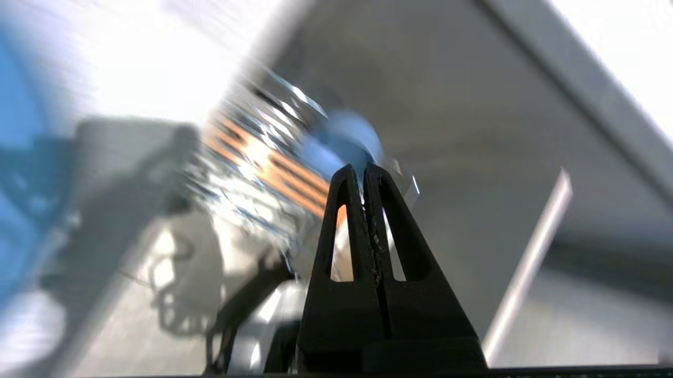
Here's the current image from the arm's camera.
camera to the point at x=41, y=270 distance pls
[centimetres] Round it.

Approximately 17 centimetres.

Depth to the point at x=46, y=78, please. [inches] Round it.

It's about 6 inches away.

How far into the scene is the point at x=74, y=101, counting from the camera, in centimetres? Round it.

It's about 17 centimetres away.

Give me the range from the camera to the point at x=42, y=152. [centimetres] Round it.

That's 17 centimetres.

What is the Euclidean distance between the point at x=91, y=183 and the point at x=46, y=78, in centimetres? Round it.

5 centimetres

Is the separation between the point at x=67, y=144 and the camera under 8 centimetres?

nope

